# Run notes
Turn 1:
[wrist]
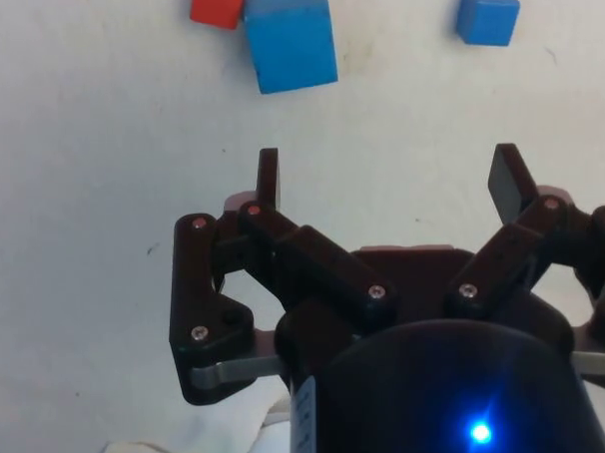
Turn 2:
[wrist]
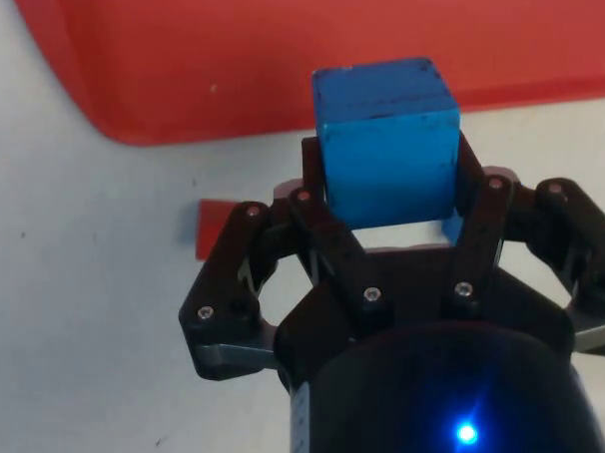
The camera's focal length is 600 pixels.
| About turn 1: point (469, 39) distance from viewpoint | 40.1 cm |
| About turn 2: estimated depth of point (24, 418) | 48.2 cm |
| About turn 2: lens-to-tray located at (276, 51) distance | 35.3 cm |
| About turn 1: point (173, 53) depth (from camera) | 41.9 cm |
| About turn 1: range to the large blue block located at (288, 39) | 36.6 cm |
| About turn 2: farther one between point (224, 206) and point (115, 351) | point (115, 351) |
